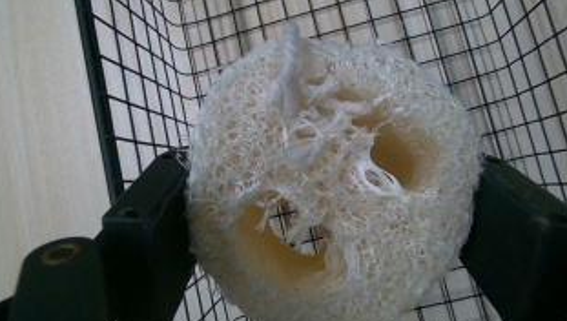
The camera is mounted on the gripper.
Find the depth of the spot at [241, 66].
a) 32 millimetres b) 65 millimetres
b
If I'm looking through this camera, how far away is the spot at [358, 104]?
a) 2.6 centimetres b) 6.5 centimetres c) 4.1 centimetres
b
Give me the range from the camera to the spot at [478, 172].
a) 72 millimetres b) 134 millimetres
a
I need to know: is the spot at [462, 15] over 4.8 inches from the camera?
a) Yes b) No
a
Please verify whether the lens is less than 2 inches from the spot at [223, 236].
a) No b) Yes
a
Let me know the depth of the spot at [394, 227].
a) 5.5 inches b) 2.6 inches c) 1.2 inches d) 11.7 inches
b
